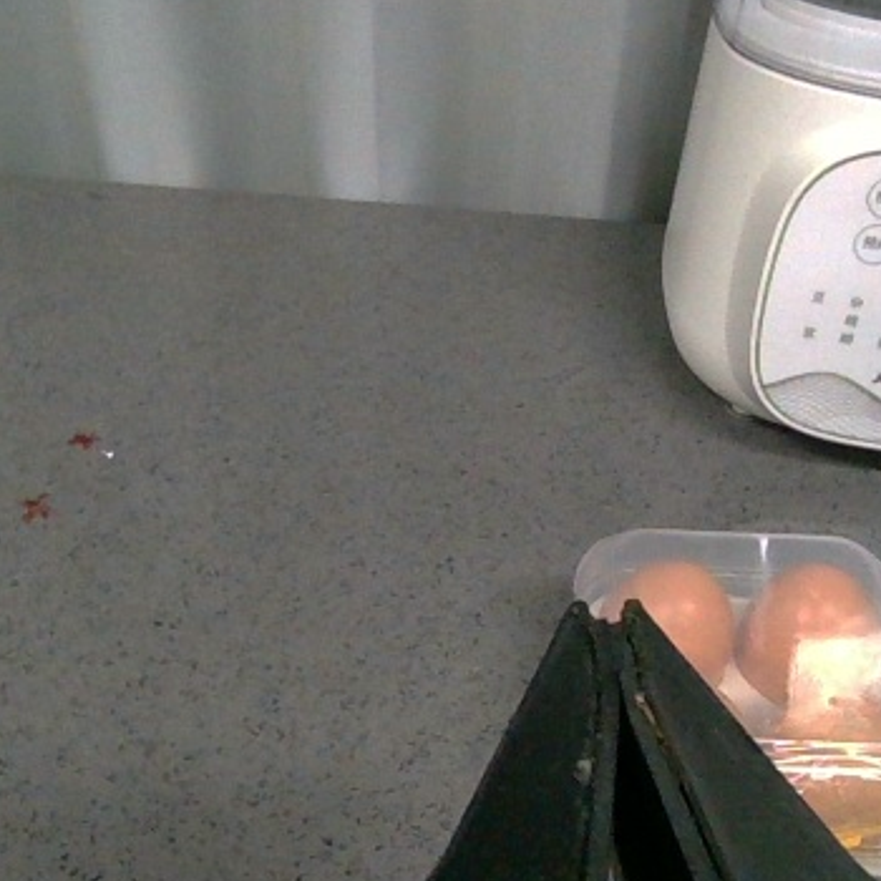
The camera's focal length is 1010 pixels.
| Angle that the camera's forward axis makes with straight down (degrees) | 56 degrees |
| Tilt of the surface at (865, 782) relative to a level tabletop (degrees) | 48 degrees |
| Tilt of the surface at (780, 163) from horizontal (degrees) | 78 degrees |
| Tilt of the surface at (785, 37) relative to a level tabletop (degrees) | 21 degrees |
